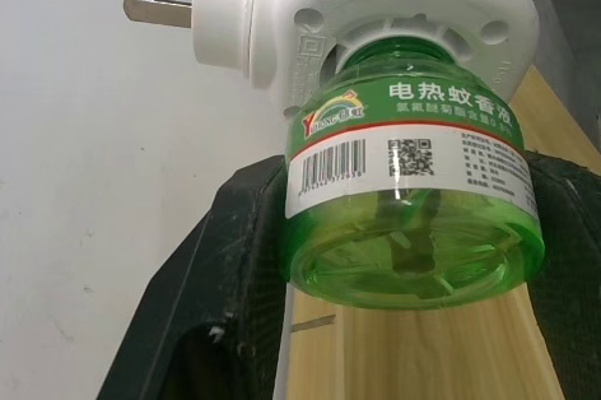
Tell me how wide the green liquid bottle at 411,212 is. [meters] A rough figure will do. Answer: Around 0.04 m.
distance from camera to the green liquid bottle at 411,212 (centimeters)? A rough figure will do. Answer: Around 6 cm.
